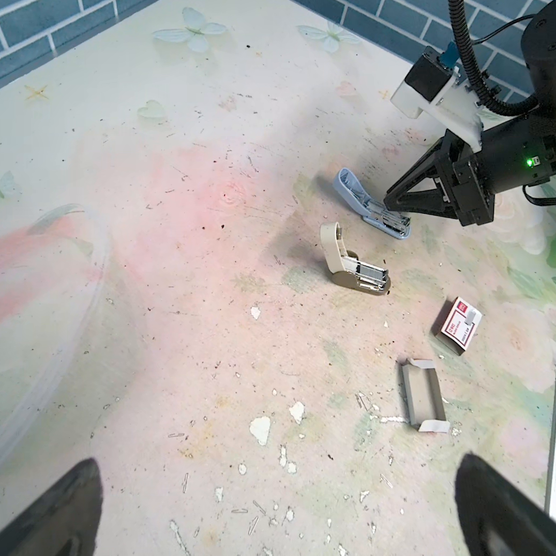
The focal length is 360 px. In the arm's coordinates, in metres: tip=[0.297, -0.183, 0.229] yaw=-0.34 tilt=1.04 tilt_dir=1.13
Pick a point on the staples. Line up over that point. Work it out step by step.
Staples: at (393, 222)
Going straight down, the gripper lands at: (224, 497)
Error right in the image ≈ 0.176 m
Error up in the image ≈ 0.253 m
Image right, in the arm's axes = (cos(yaw), sin(yaw)) = (cos(-0.34), sin(-0.34)) = (0.943, -0.333)
Image up, in the arm's axes = (-sin(yaw), cos(yaw)) = (0.333, 0.943)
Move = error right · image right + error up · image up = 0.176 · (0.943, -0.333) + 0.253 · (0.333, 0.943) = (0.250, 0.180) m
Goal = tip + move = (0.297, -0.183) + (0.250, 0.180) = (0.547, -0.003) m
Distance to move = √(0.250² + 0.180²) = 0.308 m
Lined up already (within 0.02 m)? 0.308 ≥ 0.02, so no
